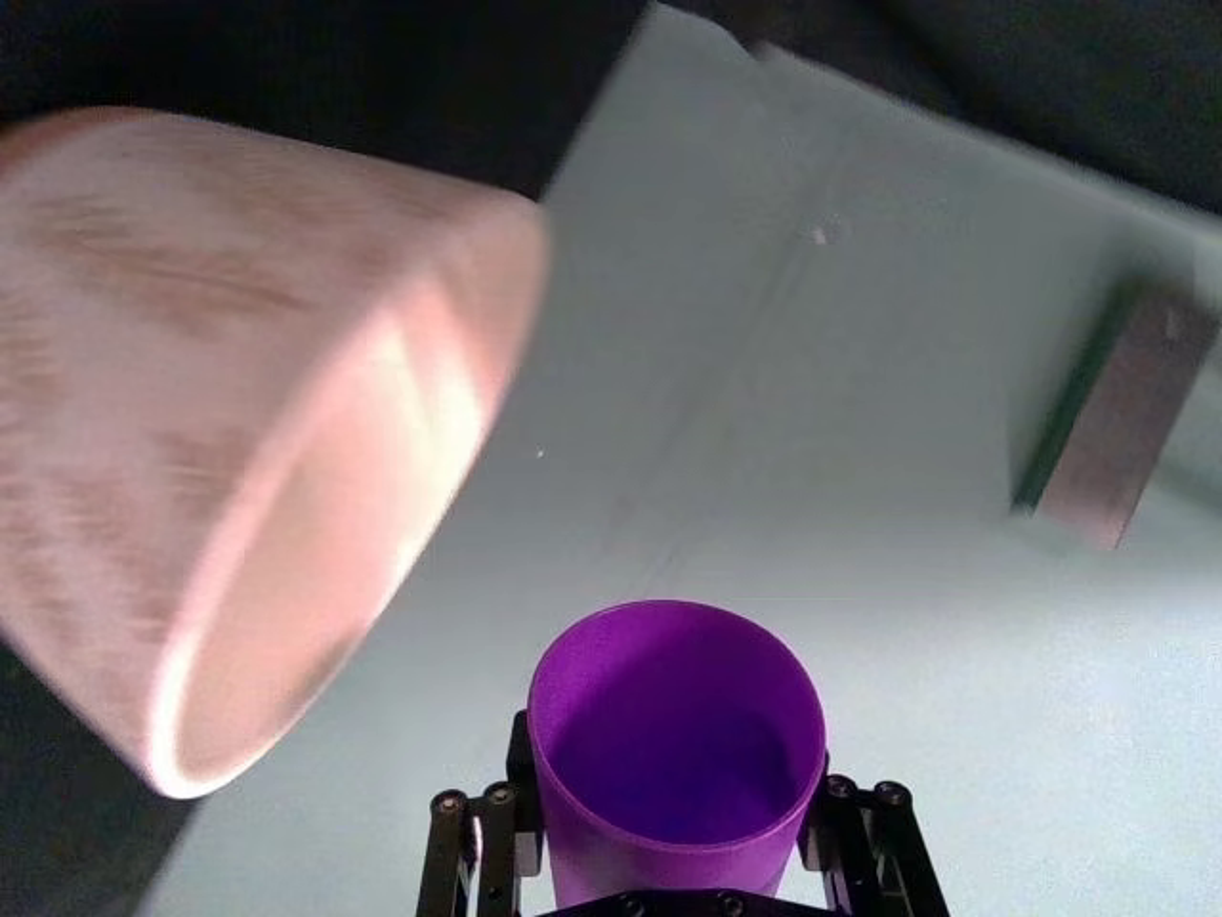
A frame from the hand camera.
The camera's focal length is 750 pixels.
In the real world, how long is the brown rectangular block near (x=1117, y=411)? Physically, the brown rectangular block near (x=1117, y=411) is about 26.1 cm in length.
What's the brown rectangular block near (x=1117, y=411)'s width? Edge to edge, the brown rectangular block near (x=1117, y=411) spans 10.6 cm.
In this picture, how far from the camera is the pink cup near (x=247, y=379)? Measured from the camera, the pink cup near (x=247, y=379) is 9.9 cm away.
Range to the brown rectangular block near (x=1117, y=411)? Along the camera's viewing axis, the brown rectangular block near (x=1117, y=411) is 73.4 cm out.
